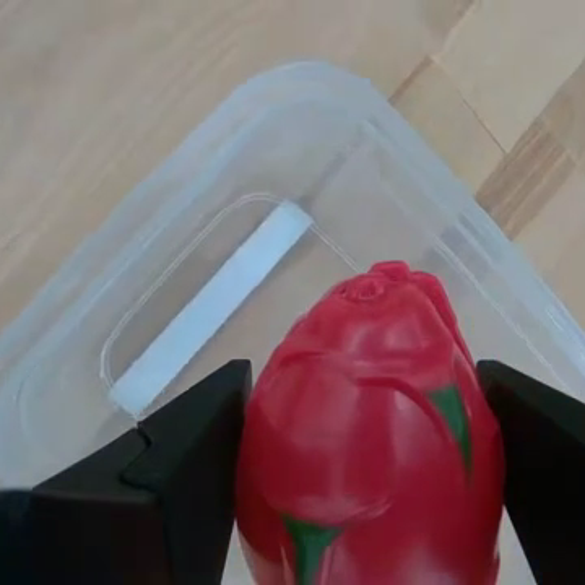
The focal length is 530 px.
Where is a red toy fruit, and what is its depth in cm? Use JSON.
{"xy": [371, 476], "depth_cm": 7.7}
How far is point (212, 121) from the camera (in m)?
0.16
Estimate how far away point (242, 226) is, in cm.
16.5
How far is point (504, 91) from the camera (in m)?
0.19
